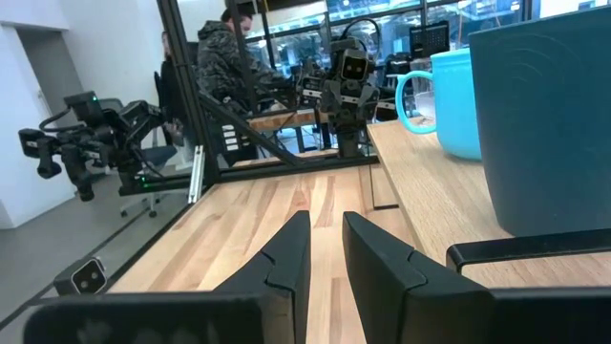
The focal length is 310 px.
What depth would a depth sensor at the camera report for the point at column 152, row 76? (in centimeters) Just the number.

386.2

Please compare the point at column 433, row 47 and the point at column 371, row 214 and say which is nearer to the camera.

point at column 371, row 214

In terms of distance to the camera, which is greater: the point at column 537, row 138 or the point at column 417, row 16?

point at column 417, row 16

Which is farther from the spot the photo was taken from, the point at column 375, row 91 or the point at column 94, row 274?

point at column 375, row 91

